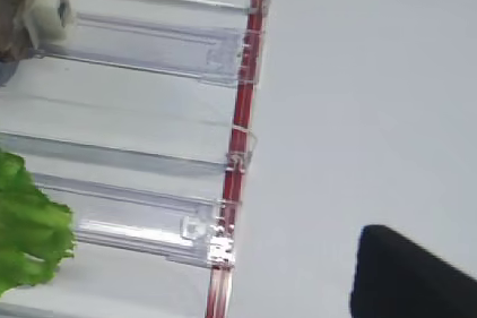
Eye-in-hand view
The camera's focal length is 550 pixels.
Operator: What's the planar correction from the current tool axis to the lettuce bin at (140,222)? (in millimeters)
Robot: left: 12 millimeters, down: 96 millimeters
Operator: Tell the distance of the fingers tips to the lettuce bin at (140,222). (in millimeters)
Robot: approx 200 millimeters
